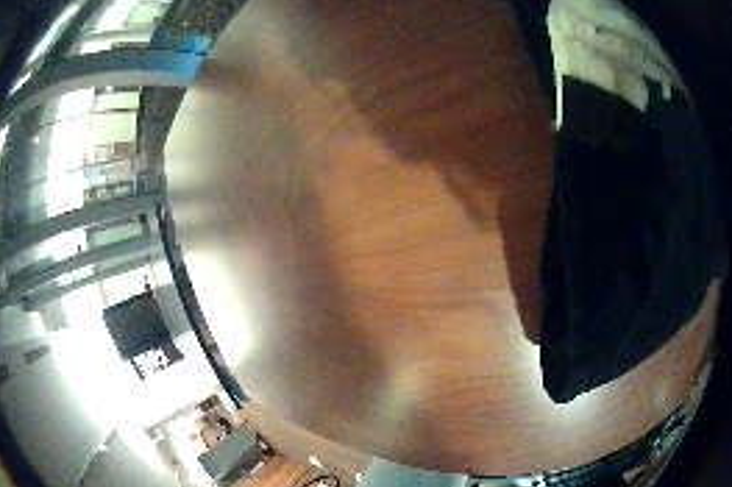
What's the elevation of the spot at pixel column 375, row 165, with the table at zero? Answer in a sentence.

Relative to the table, the height of the spot at pixel column 375, row 165 is 0.000 metres.

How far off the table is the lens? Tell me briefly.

The camera is 0.112 metres above the table.

